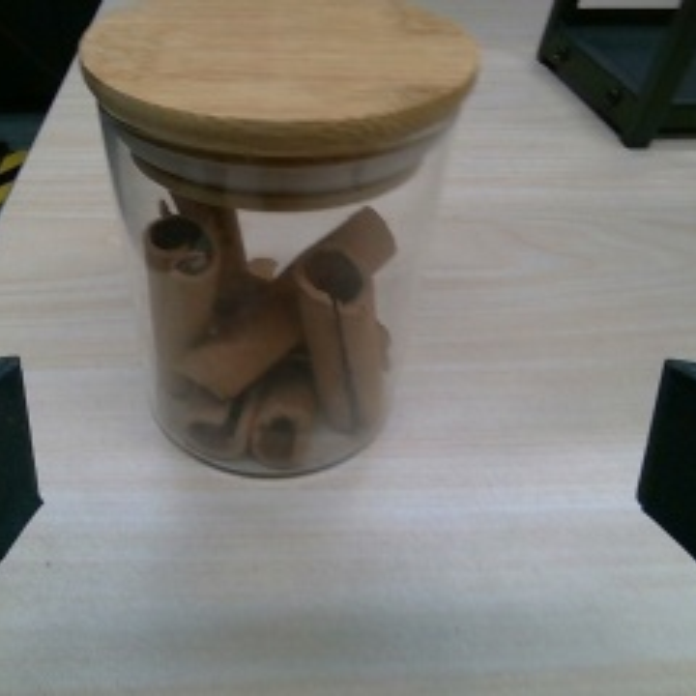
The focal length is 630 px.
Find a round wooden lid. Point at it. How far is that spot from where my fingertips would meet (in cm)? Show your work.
Where the fingertips would meet: at (331, 390), depth: about 11.4 cm
Round wooden lid: at (294, 79), depth: about 9.8 cm
Ahead = object depth - fingertip depth = 9.8 - 11.4 = -1.6 cm
Right of the fingertips: about -0.7 cm
Down from the fingertips: about -4.9 cm
Straight-line distance = sqrt(ahead^2 + right^2 + down^2) = sqrt((-1.6)^2 + (-0.7)^2 + (-4.9)^2) = 5.2 cm
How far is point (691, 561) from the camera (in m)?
0.14
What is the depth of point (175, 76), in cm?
9.8
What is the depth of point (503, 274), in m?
0.21
